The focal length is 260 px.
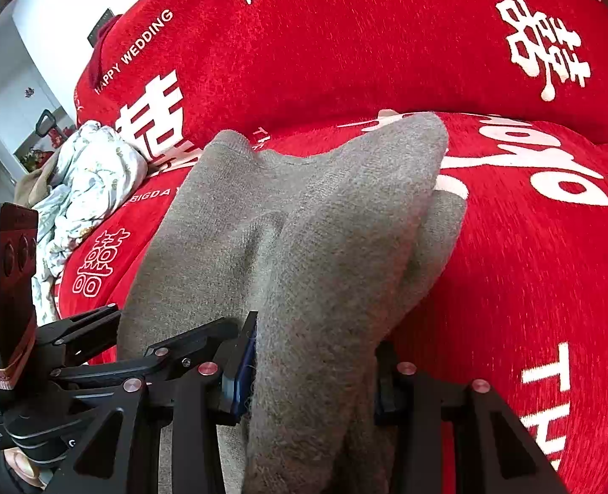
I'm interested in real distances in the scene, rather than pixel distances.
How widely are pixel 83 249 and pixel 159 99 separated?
444 millimetres

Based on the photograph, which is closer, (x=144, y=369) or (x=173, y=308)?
(x=144, y=369)

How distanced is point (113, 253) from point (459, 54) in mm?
703

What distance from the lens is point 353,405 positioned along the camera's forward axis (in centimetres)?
7.0

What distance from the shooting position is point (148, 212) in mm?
499

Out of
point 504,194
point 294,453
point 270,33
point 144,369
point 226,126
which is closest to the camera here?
point 294,453

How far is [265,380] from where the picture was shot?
7.8 centimetres

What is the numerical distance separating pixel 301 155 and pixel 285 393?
0.363 meters

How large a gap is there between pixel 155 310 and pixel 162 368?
0.050 metres

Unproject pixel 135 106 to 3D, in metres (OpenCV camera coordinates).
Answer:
(-0.485, -0.409, 0.554)

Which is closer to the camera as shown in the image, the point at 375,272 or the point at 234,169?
the point at 375,272

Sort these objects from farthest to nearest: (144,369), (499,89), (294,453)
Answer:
1. (499,89)
2. (144,369)
3. (294,453)

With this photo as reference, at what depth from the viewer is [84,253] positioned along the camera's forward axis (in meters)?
0.489

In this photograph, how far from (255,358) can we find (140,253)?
418mm

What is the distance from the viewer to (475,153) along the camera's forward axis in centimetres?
24.6

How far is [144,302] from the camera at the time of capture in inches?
5.44

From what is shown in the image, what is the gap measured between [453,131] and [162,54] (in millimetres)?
668

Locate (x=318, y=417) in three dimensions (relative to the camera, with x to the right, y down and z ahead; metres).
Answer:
(0.004, 0.052, 0.067)

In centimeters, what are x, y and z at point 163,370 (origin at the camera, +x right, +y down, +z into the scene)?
(-6.3, 5.5, 9.5)

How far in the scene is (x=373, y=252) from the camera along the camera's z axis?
0.294 feet

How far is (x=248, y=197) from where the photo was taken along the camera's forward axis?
7.51 inches

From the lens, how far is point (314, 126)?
0.447 meters

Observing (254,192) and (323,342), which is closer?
(323,342)
